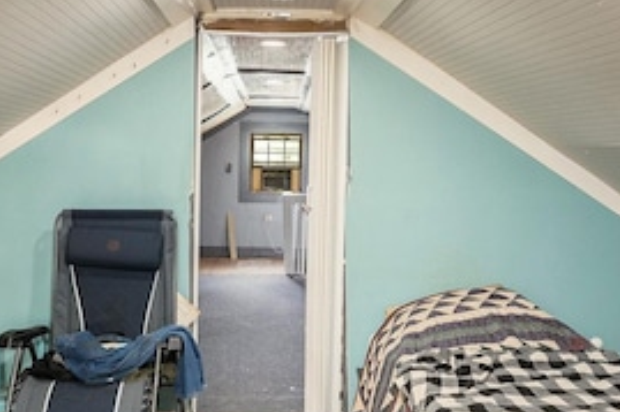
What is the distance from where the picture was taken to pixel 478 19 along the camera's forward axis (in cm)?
271

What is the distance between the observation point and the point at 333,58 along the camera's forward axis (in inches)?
148

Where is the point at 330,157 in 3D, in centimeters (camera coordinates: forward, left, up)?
(376, -11, 27)

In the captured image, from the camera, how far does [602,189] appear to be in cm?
377

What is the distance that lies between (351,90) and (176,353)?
1.62m

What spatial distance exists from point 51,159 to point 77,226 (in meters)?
0.55

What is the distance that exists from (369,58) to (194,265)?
1466 mm

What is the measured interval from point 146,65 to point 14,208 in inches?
40.0

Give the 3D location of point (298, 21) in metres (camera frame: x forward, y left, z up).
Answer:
(3.71, 0.07, 1.00)

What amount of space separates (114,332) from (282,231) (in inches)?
253

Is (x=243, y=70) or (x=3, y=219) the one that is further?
(x=243, y=70)

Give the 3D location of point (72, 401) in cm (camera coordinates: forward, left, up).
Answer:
(277, 93, -76)

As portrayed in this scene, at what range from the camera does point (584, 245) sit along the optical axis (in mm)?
3811

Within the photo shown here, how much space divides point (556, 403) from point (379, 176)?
61.7 inches

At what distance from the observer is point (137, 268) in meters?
3.29

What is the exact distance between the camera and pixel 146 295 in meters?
3.32

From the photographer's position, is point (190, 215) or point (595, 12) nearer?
point (595, 12)

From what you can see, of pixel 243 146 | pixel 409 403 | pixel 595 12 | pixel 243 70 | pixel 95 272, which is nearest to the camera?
pixel 595 12

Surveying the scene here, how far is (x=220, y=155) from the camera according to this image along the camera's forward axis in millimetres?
9691

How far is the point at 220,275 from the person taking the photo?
841 cm

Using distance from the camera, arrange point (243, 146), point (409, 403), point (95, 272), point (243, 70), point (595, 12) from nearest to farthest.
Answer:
point (595, 12) < point (409, 403) < point (95, 272) < point (243, 70) < point (243, 146)

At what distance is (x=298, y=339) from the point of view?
5424mm

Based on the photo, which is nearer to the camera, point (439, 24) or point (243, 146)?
point (439, 24)
